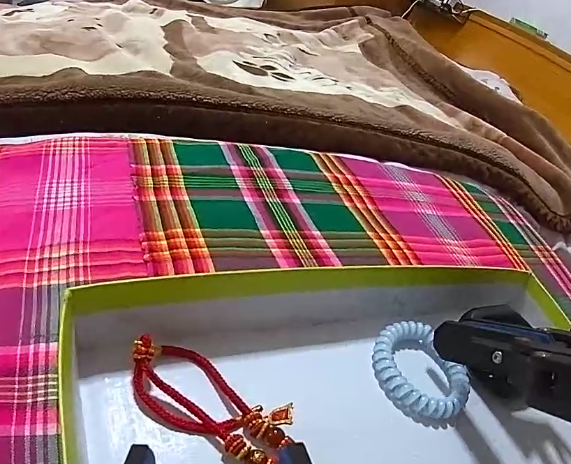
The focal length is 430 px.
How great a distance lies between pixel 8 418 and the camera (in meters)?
0.118

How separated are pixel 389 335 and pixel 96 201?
177mm

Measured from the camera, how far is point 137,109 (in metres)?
0.417

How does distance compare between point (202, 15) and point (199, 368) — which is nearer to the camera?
point (199, 368)

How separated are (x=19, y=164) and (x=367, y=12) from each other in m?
1.859

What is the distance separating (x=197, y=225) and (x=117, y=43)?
2.432 feet

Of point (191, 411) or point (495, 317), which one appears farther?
point (495, 317)

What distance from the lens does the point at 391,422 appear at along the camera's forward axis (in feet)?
0.543

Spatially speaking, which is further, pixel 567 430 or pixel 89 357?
pixel 567 430

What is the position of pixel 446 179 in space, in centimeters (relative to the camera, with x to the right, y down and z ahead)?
(16.4, -6.0, 41.9)

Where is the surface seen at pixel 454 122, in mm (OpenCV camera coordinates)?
(429, -297, 1017)

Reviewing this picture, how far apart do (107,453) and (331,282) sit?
0.117 m

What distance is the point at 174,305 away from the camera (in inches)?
6.24

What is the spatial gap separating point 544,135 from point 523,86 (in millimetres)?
652

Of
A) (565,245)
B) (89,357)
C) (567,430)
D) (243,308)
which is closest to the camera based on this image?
(89,357)

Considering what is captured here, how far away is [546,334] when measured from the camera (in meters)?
0.175

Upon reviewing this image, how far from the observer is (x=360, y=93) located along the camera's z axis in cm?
90.4

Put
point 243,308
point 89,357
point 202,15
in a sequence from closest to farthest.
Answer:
point 89,357 → point 243,308 → point 202,15

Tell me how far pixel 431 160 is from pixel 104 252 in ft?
1.530

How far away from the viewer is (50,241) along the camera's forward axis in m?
0.200

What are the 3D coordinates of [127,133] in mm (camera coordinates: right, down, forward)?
(-155, -108, 415)

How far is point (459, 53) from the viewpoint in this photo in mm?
1662

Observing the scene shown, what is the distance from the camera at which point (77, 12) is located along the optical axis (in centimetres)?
107.4
